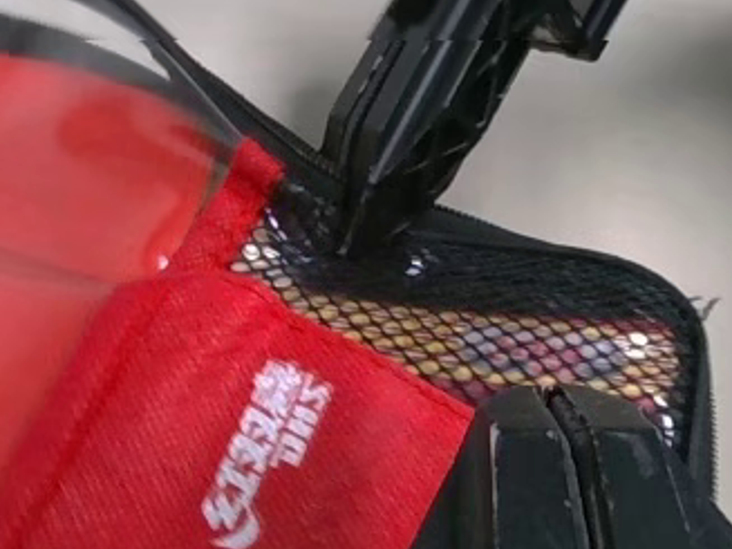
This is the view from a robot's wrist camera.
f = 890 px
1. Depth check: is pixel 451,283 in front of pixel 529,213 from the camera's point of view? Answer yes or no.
Yes
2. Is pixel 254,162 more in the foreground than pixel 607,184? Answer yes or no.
Yes
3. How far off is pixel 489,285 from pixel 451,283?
That's roughly 0.9 cm.
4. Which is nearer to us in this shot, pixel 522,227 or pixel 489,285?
Pixel 489,285.
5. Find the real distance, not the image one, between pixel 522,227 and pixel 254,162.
7.8 cm
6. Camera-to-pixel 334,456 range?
Estimated at 16.3 cm.
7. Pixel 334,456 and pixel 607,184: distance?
Just about 13.8 cm.
